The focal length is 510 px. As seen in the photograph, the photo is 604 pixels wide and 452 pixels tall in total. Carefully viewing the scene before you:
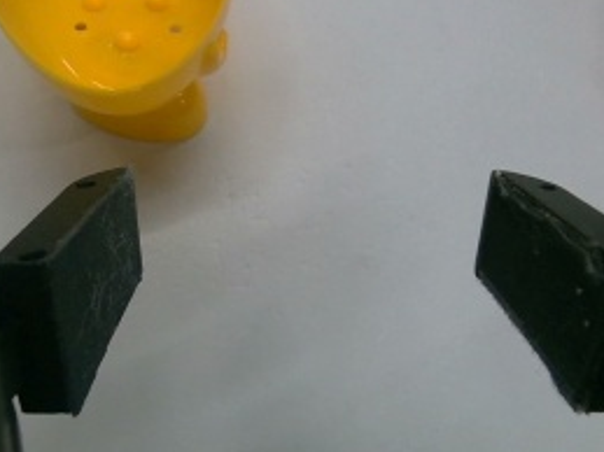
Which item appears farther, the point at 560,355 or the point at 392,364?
the point at 392,364

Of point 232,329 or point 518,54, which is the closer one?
point 232,329

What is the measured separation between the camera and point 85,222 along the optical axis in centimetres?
8.2

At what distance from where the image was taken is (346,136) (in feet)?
0.651

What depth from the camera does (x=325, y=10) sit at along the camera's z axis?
0.739ft

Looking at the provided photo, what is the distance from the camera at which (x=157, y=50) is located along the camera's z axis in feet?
0.557

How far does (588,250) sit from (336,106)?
0.453 feet

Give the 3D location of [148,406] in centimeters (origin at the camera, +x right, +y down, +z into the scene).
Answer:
(-4.4, 5.2, 14.4)

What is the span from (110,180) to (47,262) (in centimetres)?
3.0

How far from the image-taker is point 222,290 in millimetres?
163

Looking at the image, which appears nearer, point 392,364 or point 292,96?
point 392,364

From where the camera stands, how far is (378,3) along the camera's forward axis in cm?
23.4

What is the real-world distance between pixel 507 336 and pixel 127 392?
0.410ft

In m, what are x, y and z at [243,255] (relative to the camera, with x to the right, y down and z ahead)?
(-0.020, 0.010, 0.169)

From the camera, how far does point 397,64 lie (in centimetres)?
22.0

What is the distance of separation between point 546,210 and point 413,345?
8.9cm

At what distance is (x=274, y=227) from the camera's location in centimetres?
17.6

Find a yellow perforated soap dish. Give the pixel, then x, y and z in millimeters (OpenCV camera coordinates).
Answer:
[115,22], at (-65, -71, 172)
